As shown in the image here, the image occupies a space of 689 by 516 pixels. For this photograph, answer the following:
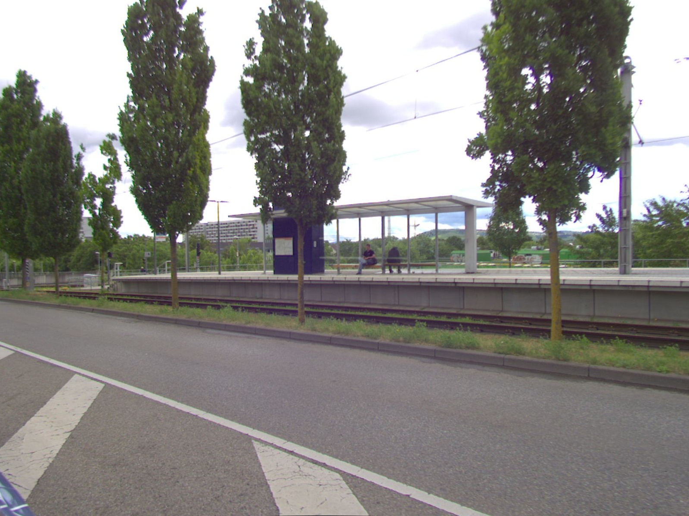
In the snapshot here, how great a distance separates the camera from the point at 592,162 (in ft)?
22.3

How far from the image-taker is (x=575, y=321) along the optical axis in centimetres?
1147

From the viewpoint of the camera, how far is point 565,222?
7410 mm

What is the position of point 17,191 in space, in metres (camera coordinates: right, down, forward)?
(-17.68, -3.52, 22.45)

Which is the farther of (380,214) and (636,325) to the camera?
(380,214)

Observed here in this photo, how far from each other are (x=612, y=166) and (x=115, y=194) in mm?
16894

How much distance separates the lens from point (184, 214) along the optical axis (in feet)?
43.3

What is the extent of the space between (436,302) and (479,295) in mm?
1502

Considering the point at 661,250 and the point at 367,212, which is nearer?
the point at 367,212

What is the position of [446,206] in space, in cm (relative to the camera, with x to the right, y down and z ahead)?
(384, -189, 1646)

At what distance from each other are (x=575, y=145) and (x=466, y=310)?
8335 mm

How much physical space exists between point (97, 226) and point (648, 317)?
18.4 meters

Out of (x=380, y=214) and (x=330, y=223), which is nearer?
(x=330, y=223)

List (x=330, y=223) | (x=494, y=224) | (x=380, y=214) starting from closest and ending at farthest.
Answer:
(x=330, y=223) → (x=380, y=214) → (x=494, y=224)

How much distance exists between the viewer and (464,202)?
48.9ft

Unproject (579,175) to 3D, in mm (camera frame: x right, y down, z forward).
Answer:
(3388, -1159, 6355)

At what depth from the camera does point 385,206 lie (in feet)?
50.5

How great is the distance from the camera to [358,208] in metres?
16.1

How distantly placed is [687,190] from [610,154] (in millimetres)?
20647

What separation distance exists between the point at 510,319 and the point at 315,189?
6.34m

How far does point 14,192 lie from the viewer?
22501mm

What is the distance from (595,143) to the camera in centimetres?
634

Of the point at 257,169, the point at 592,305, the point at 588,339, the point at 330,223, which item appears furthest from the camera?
the point at 592,305
